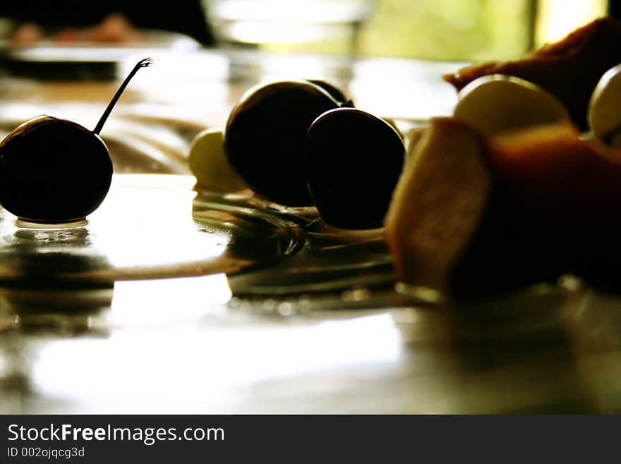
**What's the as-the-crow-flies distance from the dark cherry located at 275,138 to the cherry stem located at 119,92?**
3.6 centimetres

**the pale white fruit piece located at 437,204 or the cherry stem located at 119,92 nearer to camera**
the pale white fruit piece

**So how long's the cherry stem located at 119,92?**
2.0 centimetres

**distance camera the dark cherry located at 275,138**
28.0 centimetres

